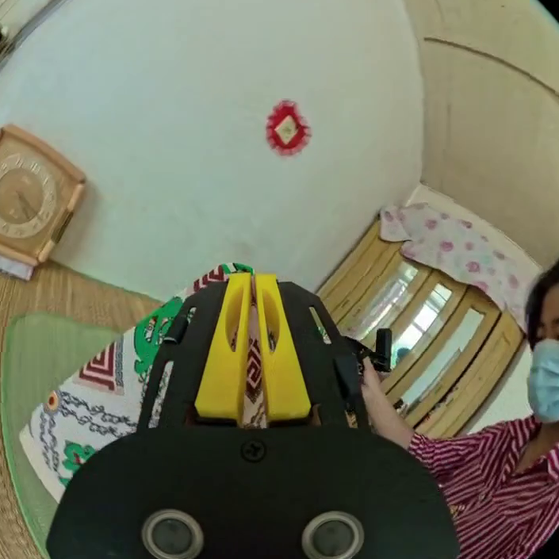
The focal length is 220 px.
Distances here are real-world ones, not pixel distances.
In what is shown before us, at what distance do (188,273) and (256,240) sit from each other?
1.435 ft

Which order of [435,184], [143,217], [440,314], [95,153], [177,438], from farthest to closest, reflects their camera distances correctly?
[435,184] → [440,314] → [143,217] → [95,153] → [177,438]

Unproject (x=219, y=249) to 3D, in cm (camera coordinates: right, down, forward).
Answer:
(-31.8, -16.2, 115.2)

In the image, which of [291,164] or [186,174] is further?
[291,164]

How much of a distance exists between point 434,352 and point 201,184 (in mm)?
2026

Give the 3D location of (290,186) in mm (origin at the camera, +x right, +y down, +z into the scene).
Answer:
(70, -522, 1202)

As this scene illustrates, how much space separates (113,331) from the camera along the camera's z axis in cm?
53.9

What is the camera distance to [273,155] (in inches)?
39.30

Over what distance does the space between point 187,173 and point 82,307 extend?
0.630 metres

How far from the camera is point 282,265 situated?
1620mm

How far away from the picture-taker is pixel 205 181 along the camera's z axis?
2.837 ft

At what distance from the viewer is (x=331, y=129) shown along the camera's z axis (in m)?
1.110

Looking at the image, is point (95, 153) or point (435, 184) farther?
point (435, 184)

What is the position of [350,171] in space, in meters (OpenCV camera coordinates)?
(0.514, -0.761, 1.453)

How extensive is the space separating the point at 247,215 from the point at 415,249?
1.604 m

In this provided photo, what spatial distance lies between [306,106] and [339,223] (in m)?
0.999

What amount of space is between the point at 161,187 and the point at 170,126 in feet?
0.784

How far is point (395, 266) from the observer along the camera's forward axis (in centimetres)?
194.9

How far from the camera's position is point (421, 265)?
6.031ft

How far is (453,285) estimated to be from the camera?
1.657 meters

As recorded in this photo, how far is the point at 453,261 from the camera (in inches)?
65.65

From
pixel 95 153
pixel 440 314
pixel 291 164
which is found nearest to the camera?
pixel 95 153

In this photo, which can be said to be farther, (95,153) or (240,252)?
(240,252)
